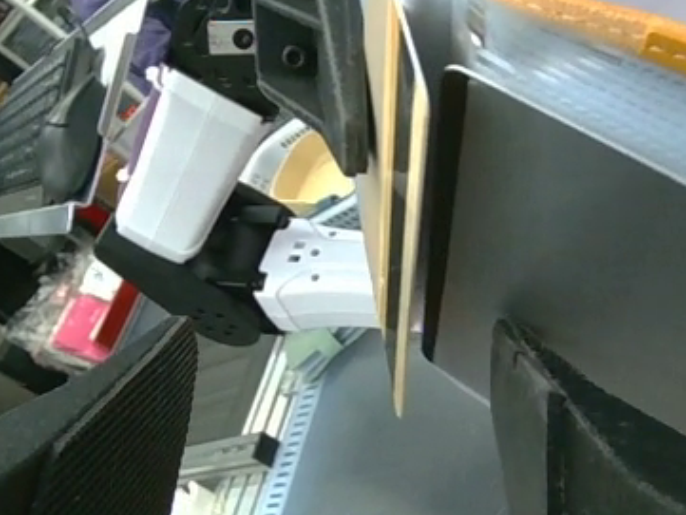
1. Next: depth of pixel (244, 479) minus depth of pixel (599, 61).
76.5 centimeters
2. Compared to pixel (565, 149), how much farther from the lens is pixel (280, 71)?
11.0 centimeters
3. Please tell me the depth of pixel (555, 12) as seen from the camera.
10.2 centimeters
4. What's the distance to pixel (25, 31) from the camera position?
410.6 centimeters
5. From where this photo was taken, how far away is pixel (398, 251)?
15.8 centimeters
